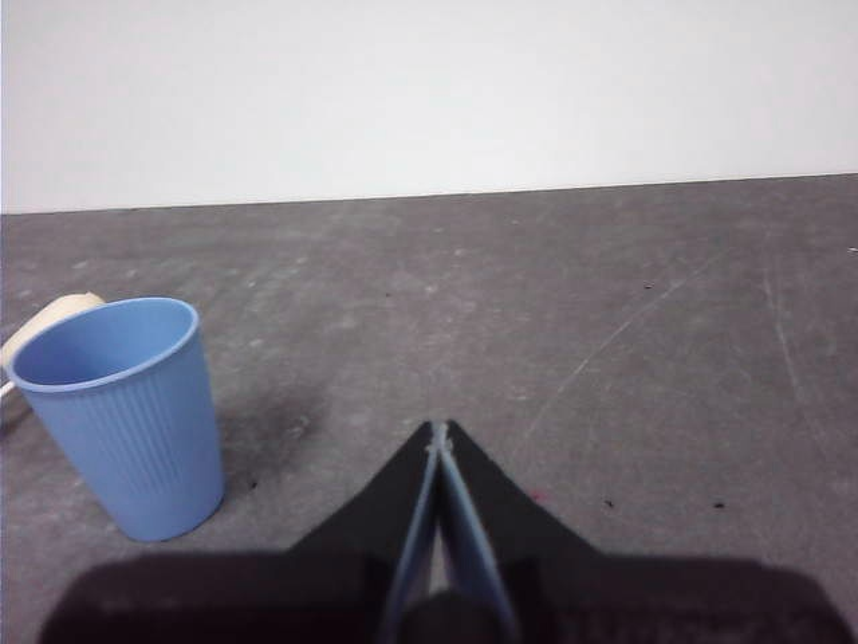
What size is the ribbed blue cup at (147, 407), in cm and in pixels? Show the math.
Real size: about 11.8 cm
Edges: (80, 313), (218, 505)
Size in the image = sqrt((218 - 80)^2 + (505 - 313)^2) = 236 px
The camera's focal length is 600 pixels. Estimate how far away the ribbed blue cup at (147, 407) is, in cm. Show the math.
Depth = focal length * real size / size in the image = 600 * 11.8 / 236 = 30.0 cm
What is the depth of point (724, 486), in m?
0.306
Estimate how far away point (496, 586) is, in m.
0.063
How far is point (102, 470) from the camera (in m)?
0.276
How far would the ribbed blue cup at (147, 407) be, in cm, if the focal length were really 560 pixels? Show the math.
Depth = focal length * real size / size in the image = 560 * 11.8 / 236 = 28.0 cm
